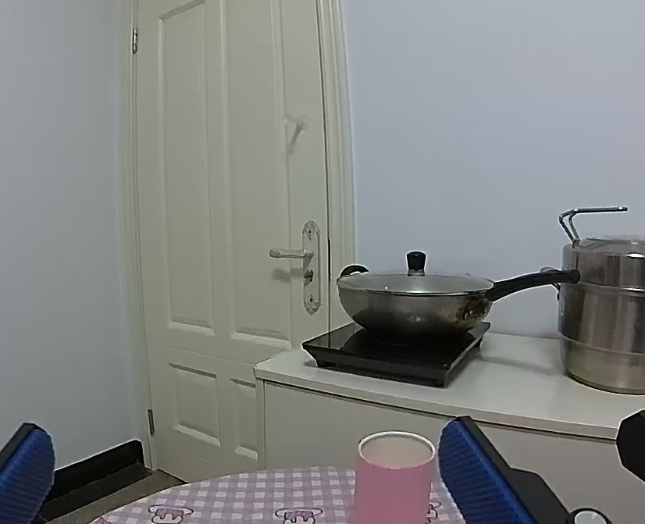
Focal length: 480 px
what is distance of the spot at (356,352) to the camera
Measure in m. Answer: about 0.814 metres
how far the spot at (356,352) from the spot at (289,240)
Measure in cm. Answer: about 63.7 centimetres
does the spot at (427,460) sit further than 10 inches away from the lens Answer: yes
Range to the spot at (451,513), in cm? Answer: about 49.6 centimetres
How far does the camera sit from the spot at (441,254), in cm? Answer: about 116.4 centimetres
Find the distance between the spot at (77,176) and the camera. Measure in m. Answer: about 1.605 metres
